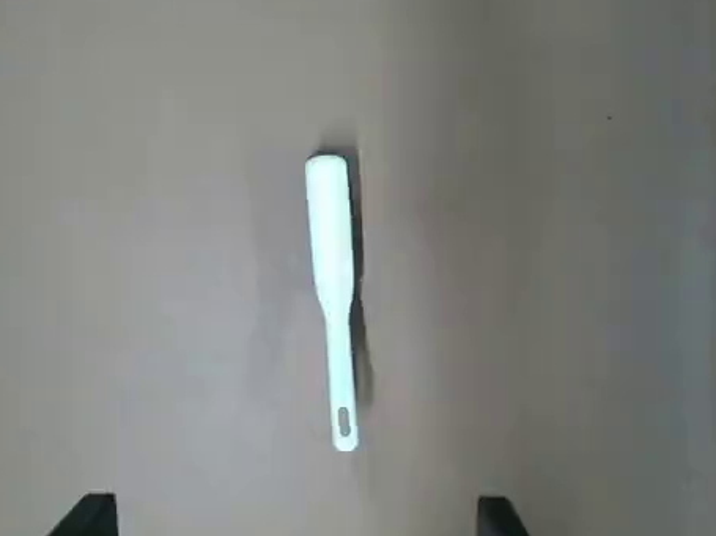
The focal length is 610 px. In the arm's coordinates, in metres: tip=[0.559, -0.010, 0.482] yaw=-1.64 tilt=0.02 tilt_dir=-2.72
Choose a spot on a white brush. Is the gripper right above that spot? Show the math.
White brush: at (328, 198)
Spot straight below the gripper: (328, 298)
Offset right in the image ≈ 0.001 m
Offset up in the image ≈ 0.093 m
Image right, in the arm's axes = (cos(yaw), sin(yaw)) = (cos(-1.64), sin(-1.64)) = (-0.069, -0.998)
Image up, in the arm's axes = (-sin(yaw), cos(yaw)) = (0.998, -0.069)
Move = offset right × image right + offset up × image up = 0.001 × (-0.069, -0.998) + 0.093 × (0.998, -0.069) = (0.093, -0.007) m
Target = tip + move = (0.559, -0.010) + (0.093, -0.007) = (0.652, -0.017) m
Length of the move = √(0.093² + (-0.007)²) = 0.093 m
Lined up (within 0.02 m)? 0.093 ≥ 0.02, so no
